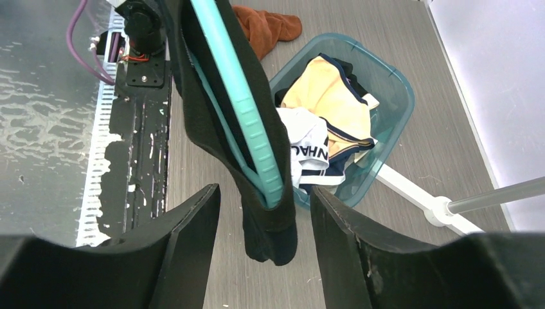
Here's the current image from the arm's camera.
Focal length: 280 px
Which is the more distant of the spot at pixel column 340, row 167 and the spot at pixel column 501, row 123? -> The spot at pixel column 501, row 123.
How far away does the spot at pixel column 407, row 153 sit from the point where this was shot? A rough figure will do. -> 612 millimeters.
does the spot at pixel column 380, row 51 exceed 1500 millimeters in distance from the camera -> No.
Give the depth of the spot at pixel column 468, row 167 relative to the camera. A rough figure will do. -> 631 millimeters.
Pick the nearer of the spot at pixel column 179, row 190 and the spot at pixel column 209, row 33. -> The spot at pixel column 209, row 33.
